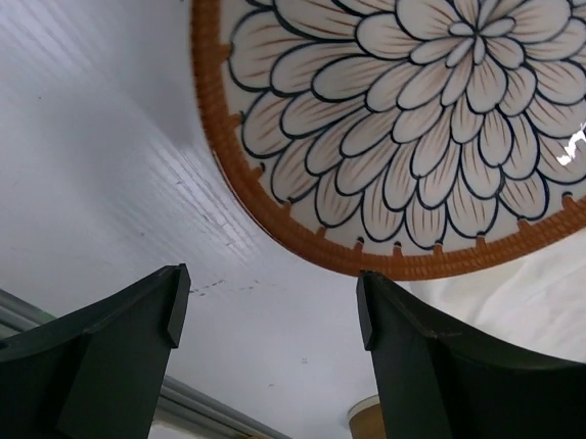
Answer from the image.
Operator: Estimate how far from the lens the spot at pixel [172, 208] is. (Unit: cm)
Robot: About 18.3 cm.
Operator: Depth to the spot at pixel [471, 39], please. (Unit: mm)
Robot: 153 mm or so.
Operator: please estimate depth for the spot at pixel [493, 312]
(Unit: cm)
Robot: Its depth is about 29.3 cm.
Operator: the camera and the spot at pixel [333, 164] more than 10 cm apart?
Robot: Yes.
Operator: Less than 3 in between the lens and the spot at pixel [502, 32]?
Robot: No.
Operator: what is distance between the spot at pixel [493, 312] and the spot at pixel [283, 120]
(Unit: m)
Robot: It comes to 0.236 m.
